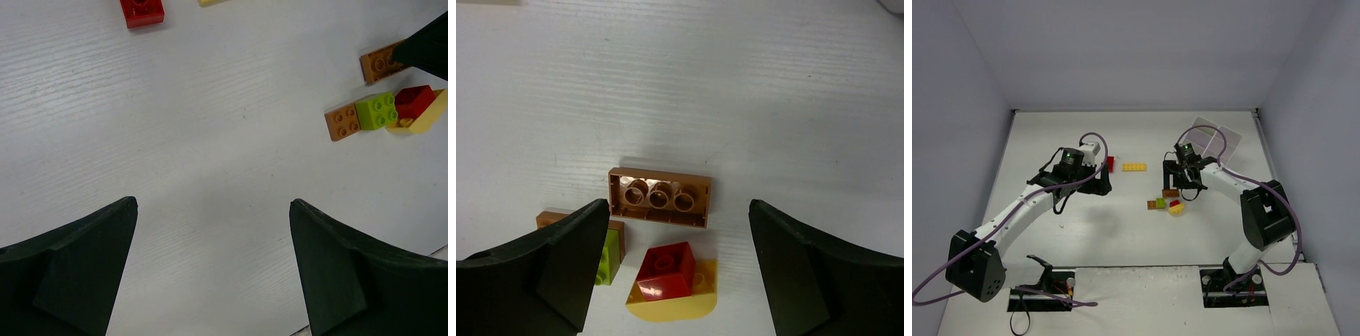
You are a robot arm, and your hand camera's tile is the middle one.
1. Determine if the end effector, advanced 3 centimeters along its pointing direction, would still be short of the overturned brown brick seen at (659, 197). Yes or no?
no
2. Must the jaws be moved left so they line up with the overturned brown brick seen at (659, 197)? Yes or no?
yes
